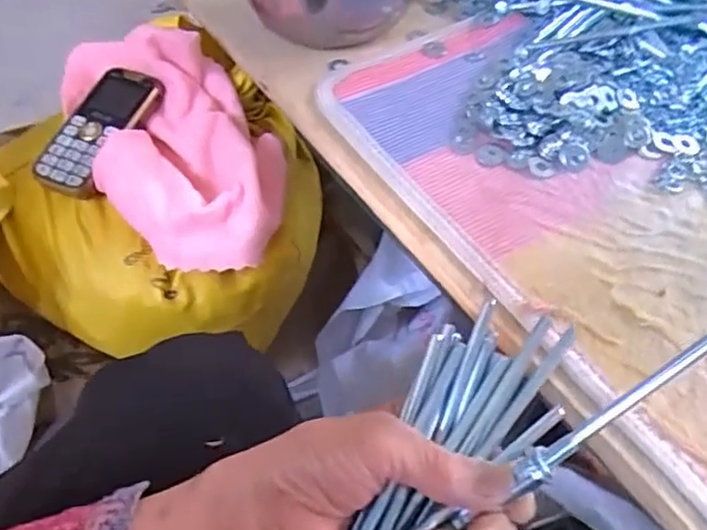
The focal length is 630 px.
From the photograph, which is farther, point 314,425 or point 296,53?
point 296,53

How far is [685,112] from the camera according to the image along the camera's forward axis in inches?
18.04

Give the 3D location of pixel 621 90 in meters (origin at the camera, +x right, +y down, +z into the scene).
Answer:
(0.204, -0.133, 0.470)

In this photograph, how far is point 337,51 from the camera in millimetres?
537

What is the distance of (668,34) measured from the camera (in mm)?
511

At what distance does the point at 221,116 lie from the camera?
1.780ft

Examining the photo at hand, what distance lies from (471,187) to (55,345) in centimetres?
39.1

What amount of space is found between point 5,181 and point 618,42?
1.706 ft

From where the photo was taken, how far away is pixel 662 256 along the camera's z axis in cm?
38.4

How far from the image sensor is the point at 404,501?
0.945 feet

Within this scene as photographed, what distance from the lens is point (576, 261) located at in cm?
38.1

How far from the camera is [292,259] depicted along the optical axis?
0.52 meters

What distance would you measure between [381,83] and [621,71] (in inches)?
7.49

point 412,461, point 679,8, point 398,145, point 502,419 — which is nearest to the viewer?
point 412,461

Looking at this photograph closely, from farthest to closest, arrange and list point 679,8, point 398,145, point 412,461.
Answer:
point 679,8 > point 398,145 > point 412,461

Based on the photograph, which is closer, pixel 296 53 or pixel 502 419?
pixel 502 419

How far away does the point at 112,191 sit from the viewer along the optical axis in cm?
51.4

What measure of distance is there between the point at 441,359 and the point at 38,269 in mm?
389

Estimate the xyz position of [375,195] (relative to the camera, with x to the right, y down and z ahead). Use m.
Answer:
(0.015, -0.048, 0.429)

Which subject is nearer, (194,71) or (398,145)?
(398,145)

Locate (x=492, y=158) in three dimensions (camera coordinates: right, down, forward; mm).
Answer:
(99, -76, 443)

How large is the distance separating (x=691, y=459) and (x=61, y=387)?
48.7 cm

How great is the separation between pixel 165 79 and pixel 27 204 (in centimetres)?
15.5
